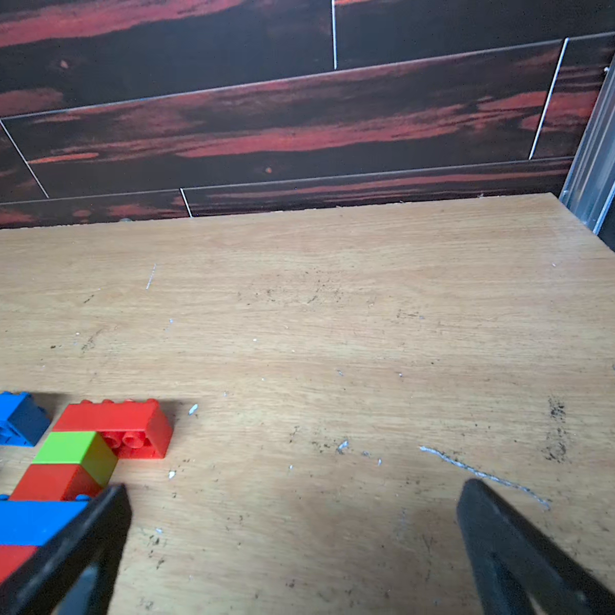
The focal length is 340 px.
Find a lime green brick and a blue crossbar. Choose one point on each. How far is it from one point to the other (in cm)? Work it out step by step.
Lime green brick: pixel (75, 447), depth ≈ 20.1 cm
Blue crossbar: pixel (16, 521), depth ≈ 17.3 cm
Difference in the image plane ≈ 2.7 cm
Depth difference = 20.1 − 17.3 = 2.8 cm
Distance = √(difference in the image plane² + depth difference²) = √(2.7² + 2.8²) = 3.9 cm
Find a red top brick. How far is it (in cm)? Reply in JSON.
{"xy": [117, 421], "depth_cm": 21.1}
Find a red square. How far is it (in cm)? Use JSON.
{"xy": [47, 482], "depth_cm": 18.7}
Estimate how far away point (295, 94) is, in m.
0.394
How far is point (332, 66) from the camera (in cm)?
37.4
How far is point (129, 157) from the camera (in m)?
0.467
